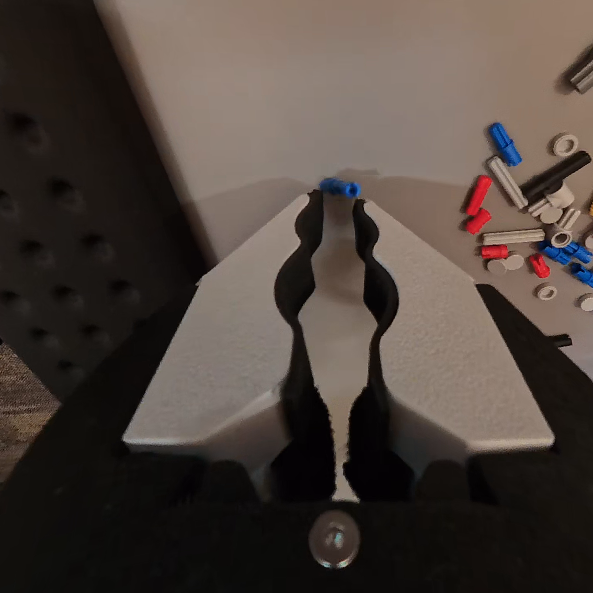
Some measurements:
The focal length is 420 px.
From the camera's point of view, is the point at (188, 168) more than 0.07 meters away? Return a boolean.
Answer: True
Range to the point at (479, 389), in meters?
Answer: ~0.07 meters
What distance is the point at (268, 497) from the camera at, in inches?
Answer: ~9 inches
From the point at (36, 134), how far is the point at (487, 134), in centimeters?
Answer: ~14 centimeters
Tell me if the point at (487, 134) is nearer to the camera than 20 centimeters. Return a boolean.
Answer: True
